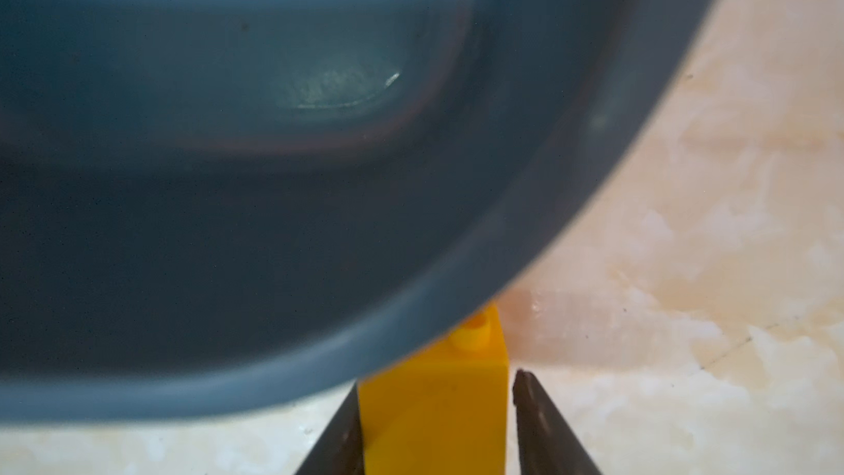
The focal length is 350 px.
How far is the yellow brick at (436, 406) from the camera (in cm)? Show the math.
Physical size ≈ 3.1 cm
Edge pixels: (359, 406), (507, 406)
Apparent size = 507 − 359 = 148 px
Distance from the camera = focal length × physical size / apparent size = 350 × 3.1 / 148 = 7.3 cm
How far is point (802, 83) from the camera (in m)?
0.09
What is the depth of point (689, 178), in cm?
9.3
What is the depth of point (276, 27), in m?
0.08
